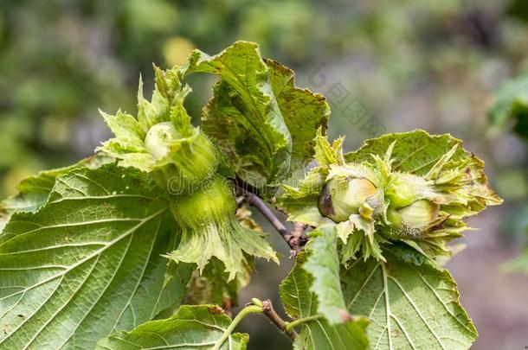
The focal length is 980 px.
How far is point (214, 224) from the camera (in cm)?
29.6
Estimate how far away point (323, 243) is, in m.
0.270
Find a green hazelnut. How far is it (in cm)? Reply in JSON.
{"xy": [345, 197], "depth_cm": 28.7}
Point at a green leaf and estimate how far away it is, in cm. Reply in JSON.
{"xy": [246, 114], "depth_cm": 30.8}
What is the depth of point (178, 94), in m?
0.292
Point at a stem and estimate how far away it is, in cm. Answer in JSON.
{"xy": [277, 224], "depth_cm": 32.3}
